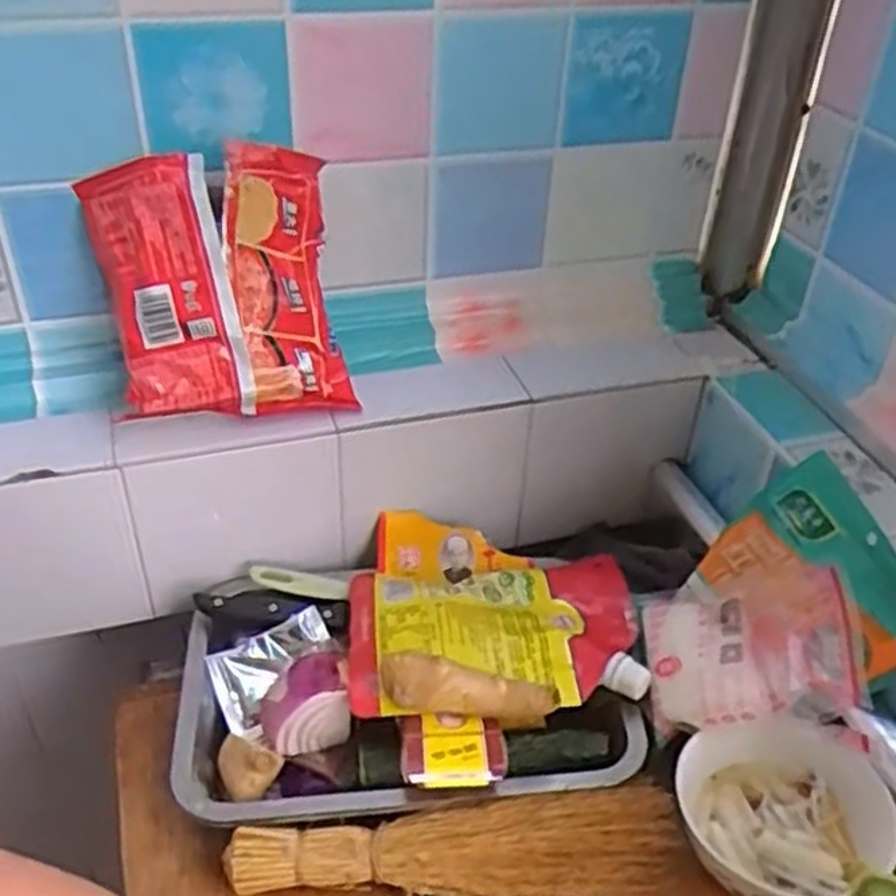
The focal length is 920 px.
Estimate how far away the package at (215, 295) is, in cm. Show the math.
Opposite edges: (194, 153), (234, 414)
Real size ≈ 17.9 cm
Apparent size = √((234 − 194)² + (414 − 153)²) = 264 px
Distance = focal length × real size / apparent size = 920 × 17.9 / 264 = 62.4 cm
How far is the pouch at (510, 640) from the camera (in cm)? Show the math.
Opposite edges: (348, 650), (638, 627)
Real size ≈ 20.1 cm
Apparent size = √((638 − 348)² + (650 − 627)²) = 291 px
Distance = focal length × real size / apparent size = 920 × 20.1 / 291 = 63.5 cm
